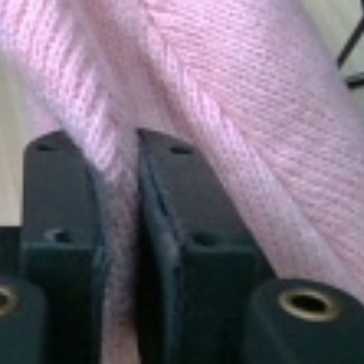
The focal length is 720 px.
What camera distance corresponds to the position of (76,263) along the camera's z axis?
76mm

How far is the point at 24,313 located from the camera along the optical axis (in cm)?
6.7

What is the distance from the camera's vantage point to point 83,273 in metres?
0.077

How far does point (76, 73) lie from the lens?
9.3cm

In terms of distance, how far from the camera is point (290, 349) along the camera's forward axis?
0.067m
